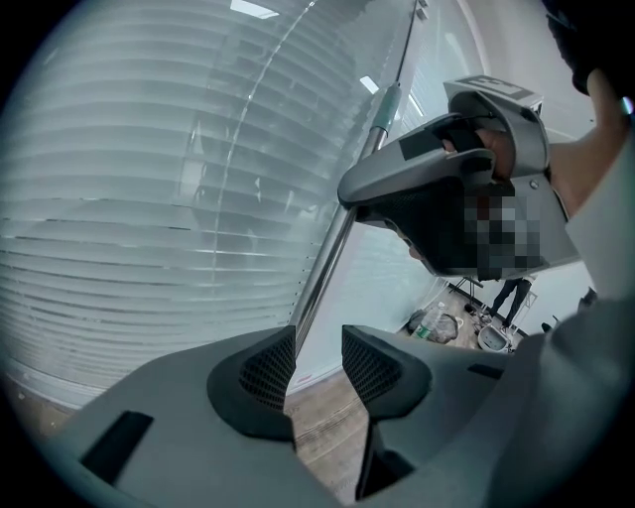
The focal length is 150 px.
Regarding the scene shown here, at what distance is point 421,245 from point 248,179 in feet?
0.536

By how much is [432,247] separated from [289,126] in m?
0.172

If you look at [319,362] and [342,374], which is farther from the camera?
[342,374]

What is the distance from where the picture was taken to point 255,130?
0.109m

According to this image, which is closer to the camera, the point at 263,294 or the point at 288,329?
the point at 288,329

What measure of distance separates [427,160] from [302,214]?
0.136m

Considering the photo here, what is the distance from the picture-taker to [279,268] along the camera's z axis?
0.191 meters

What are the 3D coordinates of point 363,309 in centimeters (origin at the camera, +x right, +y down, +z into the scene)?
(12.8, 16.0, 40.4)

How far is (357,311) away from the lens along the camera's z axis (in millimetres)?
387

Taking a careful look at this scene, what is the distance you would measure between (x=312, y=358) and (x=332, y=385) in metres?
0.233

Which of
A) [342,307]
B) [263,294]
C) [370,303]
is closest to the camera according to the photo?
[263,294]

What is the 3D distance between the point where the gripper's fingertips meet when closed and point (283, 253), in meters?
0.106

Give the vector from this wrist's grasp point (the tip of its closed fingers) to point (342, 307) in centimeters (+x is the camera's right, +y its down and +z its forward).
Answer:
(4.7, 7.0, 22.0)

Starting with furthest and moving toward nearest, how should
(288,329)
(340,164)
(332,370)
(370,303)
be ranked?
(332,370), (370,303), (340,164), (288,329)

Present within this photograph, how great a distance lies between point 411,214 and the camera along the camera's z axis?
0.109 meters

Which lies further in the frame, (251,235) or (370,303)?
(370,303)

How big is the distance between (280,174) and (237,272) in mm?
119

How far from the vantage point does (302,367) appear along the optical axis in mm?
360

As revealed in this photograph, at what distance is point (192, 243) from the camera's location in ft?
0.394

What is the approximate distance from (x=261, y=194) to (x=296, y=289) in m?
0.143

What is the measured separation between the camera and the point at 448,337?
677mm

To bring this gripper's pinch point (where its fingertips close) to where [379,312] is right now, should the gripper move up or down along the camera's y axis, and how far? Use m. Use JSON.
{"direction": "down", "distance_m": 0.160}

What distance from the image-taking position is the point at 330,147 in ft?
0.512

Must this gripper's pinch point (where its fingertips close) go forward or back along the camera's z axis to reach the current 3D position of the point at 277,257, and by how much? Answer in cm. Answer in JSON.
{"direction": "forward", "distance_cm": 7.2}

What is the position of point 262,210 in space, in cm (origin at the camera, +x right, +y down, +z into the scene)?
(-5.9, -4.5, 14.8)

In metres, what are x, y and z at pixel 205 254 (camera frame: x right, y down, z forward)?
(-0.115, 0.001, 0.132)

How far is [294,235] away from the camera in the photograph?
182 mm
